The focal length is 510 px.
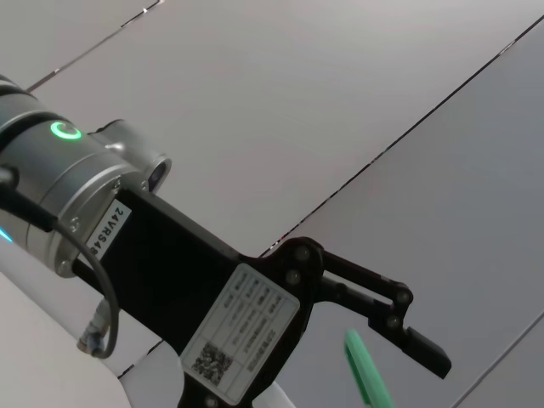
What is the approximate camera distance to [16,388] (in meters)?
0.467

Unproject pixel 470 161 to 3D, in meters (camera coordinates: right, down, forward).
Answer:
(0.287, -0.064, 0.771)

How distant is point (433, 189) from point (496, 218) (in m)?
0.114

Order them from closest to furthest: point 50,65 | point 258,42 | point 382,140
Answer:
point 50,65, point 258,42, point 382,140

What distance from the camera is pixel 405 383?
58.0 centimetres

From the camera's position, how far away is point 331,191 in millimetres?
861

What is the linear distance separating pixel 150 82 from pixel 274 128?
0.654 ft

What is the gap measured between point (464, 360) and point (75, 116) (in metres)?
0.549

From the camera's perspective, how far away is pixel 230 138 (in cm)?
75.9

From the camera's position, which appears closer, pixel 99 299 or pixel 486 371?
pixel 486 371

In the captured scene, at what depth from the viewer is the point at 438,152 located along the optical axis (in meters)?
0.819

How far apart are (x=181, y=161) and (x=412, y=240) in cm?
34.5

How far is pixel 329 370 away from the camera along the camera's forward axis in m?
0.639

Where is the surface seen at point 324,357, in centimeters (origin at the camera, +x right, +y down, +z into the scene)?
(5.9, 19.3, 65.6)

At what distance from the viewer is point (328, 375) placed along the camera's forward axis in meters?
0.634

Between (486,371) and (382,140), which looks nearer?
(486,371)

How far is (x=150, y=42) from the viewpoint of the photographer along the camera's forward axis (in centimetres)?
66.8

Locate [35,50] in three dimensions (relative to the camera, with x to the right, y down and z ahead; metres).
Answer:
(-0.287, -0.183, 0.615)

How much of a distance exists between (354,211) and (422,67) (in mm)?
268

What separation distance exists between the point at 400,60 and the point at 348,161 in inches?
7.11

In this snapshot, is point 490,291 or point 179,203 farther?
point 179,203

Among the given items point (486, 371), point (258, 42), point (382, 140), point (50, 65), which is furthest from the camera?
point (382, 140)

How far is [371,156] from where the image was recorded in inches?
34.38
